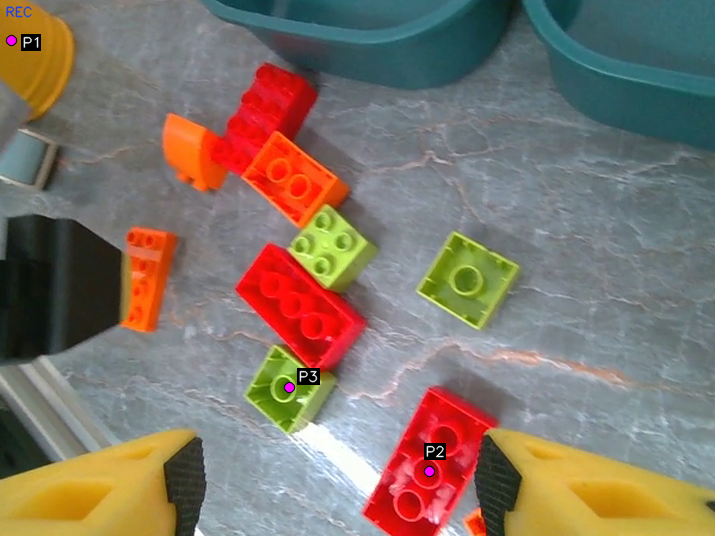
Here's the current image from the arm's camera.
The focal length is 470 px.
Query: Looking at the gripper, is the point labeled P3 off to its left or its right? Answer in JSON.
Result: {"estimate": "left"}
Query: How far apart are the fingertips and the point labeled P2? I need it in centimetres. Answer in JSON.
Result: {"estimate_cm": 12.0}
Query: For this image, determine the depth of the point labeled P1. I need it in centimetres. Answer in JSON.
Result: {"estimate_cm": 32.8}
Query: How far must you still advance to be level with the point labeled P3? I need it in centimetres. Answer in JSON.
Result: {"estimate_cm": 11.8}
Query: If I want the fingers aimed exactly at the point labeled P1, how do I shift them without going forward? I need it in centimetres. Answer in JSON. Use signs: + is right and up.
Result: {"right_cm": -23.2, "up_cm": 7.8}
